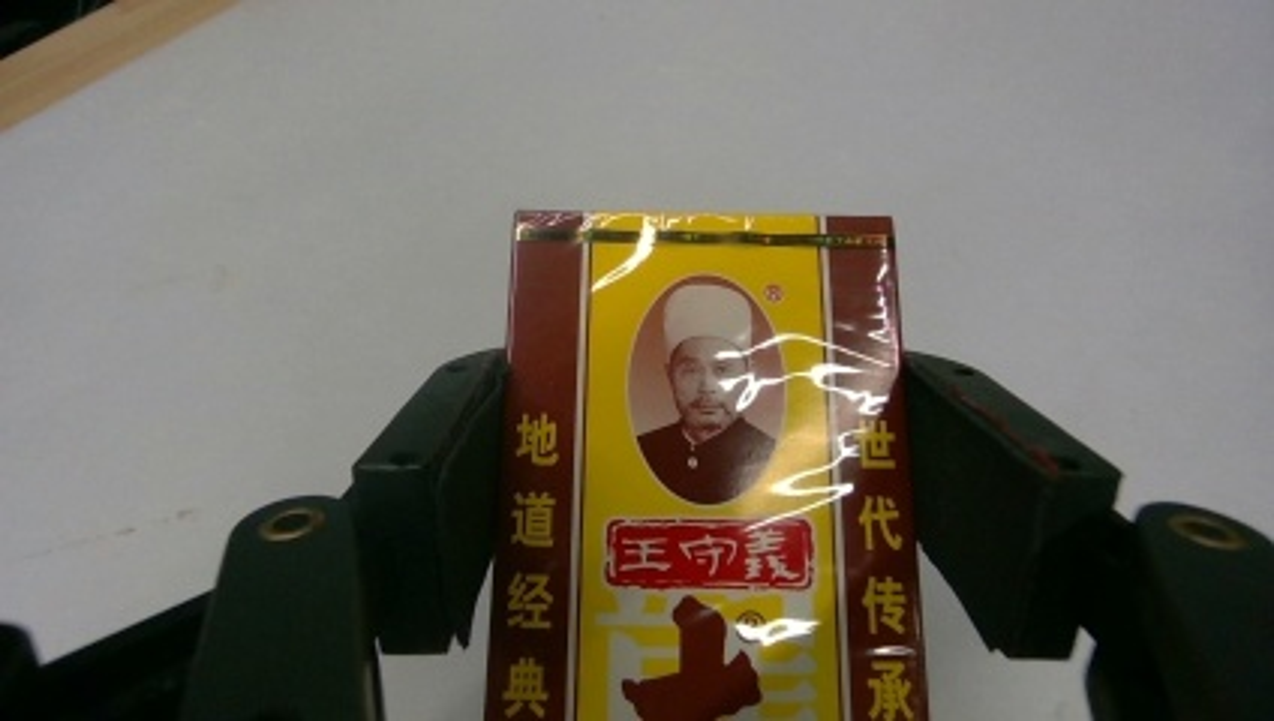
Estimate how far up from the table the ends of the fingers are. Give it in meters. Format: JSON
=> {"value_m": 0.037}
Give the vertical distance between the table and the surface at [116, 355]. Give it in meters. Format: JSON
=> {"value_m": 0.000}
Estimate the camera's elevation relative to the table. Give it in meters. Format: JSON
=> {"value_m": 0.141}
